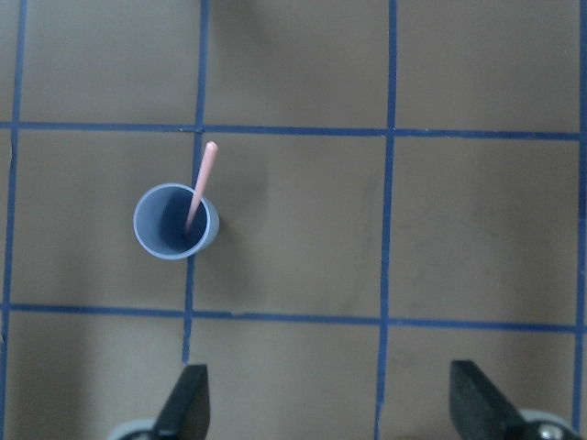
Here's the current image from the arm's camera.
At what distance from the camera does the spot at pixel (192, 104) appear, in cm? Reply in plain English.
Answer: The z-distance from the camera to the spot at pixel (192, 104) is 54.2 cm.
At what distance from the camera does the spot at pixel (397, 41) appear, in cm? Reply in plain English.
Answer: The z-distance from the camera to the spot at pixel (397, 41) is 53.4 cm.
At what distance from the camera does the spot at pixel (526, 172) appear, in cm? Reply in plain English.
Answer: The z-distance from the camera to the spot at pixel (526, 172) is 52.3 cm.
At what distance from the camera does the spot at pixel (90, 294) appear, in cm? Reply in plain English.
Answer: The z-distance from the camera to the spot at pixel (90, 294) is 54.2 cm.
At what distance from the camera does the spot at pixel (417, 271) appear, in cm? Reply in plain English.
Answer: The z-distance from the camera to the spot at pixel (417, 271) is 52.6 cm.
At what distance from the camera does the spot at pixel (171, 367) appear, in cm? Reply in plain English.
Answer: The z-distance from the camera to the spot at pixel (171, 367) is 53.6 cm.
Not the pixel distance, the real one: how far is the spot at pixel (90, 294) from the spot at pixel (192, 104), in cm? Reply in plain English.
Answer: Between the spot at pixel (90, 294) and the spot at pixel (192, 104), the distance is 27.6 cm.
